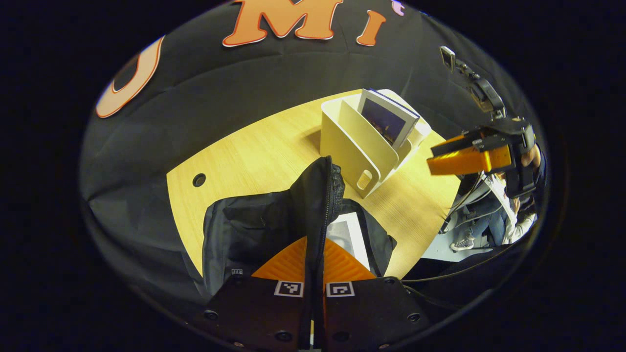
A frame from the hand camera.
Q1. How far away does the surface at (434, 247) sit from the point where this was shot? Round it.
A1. Somewhere near 85 cm.

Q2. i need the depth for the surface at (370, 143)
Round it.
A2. Close to 38 cm.

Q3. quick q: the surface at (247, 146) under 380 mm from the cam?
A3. No

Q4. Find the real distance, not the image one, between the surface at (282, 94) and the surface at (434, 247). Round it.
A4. I'd say 152 cm.

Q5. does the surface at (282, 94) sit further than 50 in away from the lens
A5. No

